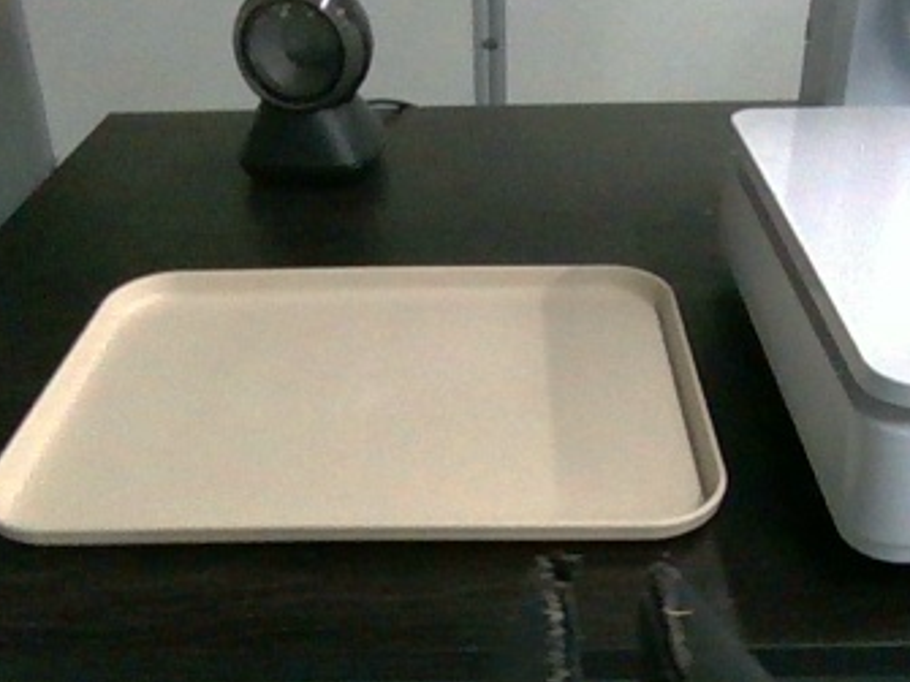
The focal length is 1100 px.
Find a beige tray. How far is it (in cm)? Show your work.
Pixel: (281, 400)
Endpoints: (32, 407), (701, 400)
Size in pixels = √((701 − 32)² + (407 − 400)²) = 669 px
Physical size ≈ 30.1 cm
Depth = focal length × physical size / size in pixels = 1100 × 30.1 / 669 = 49.5 cm
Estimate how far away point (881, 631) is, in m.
0.380
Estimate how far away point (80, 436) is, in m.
0.493
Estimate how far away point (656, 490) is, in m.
0.447
